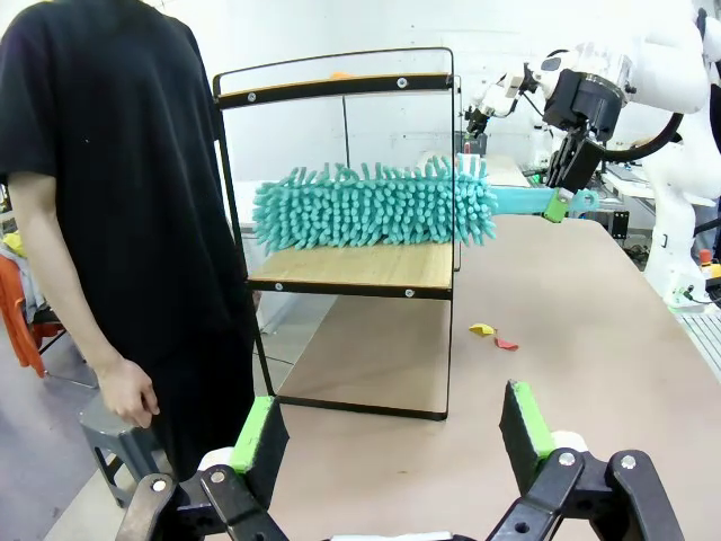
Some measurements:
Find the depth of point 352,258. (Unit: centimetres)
~41.7 centimetres.

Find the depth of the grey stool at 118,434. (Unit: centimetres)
~94.4 centimetres.

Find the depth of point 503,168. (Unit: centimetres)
~212.4 centimetres.

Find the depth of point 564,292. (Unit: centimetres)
~65.9 centimetres.

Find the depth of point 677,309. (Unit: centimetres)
~80.8 centimetres.

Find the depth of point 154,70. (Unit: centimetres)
~48.0 centimetres.

